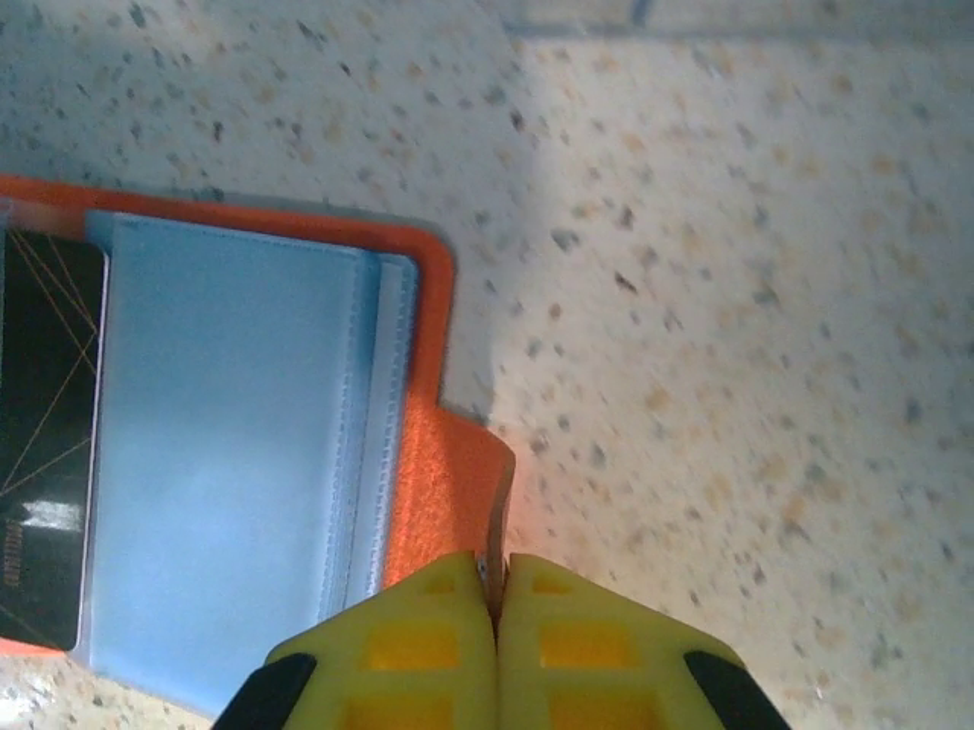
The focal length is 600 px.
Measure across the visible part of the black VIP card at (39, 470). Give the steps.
Actual span ≈ 8.5 cm
Edge pixels: (29, 641), (54, 238)
Span in pixels = √((54 - 29)² + (641 - 238)²) = 404 px
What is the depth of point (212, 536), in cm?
11.3
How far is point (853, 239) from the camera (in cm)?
8.5
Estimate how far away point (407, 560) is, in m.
0.108
